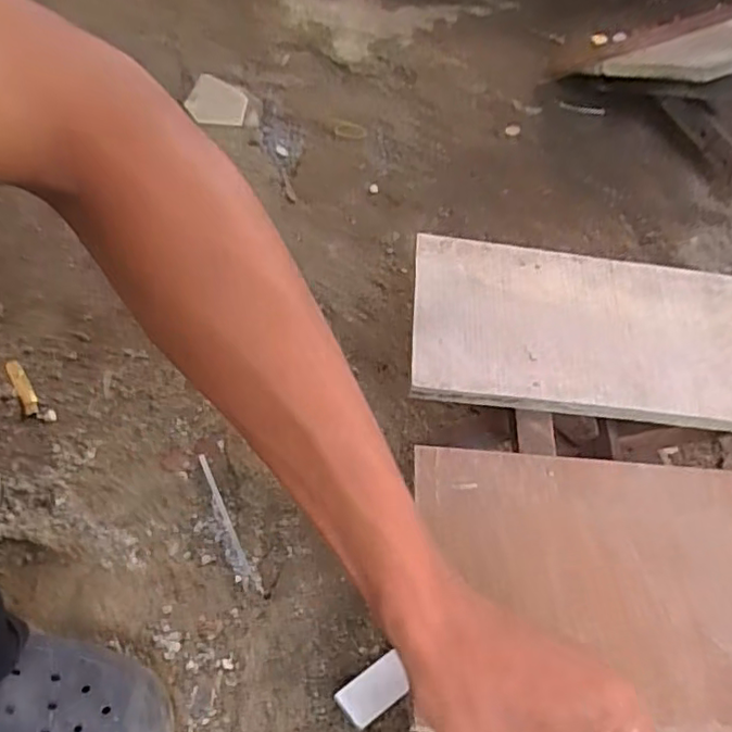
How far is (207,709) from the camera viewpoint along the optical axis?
497 millimetres

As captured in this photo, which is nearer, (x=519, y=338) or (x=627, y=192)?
(x=519, y=338)

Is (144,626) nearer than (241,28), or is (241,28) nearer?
(144,626)

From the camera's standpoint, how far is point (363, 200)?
85.2 cm

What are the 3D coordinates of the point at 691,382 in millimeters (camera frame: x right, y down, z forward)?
(237, 19, 493)

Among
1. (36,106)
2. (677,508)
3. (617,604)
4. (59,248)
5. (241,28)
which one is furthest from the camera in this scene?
(241,28)

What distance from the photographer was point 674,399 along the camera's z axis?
48.3 cm

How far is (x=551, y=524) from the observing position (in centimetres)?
40.1

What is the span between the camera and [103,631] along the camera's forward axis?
51.5 centimetres

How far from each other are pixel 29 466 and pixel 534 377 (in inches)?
18.12

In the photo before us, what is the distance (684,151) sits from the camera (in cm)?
98.0

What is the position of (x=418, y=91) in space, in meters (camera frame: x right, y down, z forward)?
(0.069, -0.359, 0.994)

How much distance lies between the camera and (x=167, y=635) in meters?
0.530

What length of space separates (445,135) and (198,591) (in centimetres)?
68.1

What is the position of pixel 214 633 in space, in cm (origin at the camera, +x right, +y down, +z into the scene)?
(-13.2, 23.5, 53.2)

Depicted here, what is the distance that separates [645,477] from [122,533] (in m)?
0.436

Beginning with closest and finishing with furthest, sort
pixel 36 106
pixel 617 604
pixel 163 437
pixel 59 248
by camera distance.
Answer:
pixel 36 106
pixel 617 604
pixel 163 437
pixel 59 248

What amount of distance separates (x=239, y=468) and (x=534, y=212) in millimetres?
516

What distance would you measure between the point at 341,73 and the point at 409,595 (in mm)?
891

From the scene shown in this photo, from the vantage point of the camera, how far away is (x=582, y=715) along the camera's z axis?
235 mm

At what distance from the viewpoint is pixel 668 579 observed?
0.387 meters

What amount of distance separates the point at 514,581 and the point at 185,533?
12.98 inches

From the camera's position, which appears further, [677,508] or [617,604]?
[677,508]
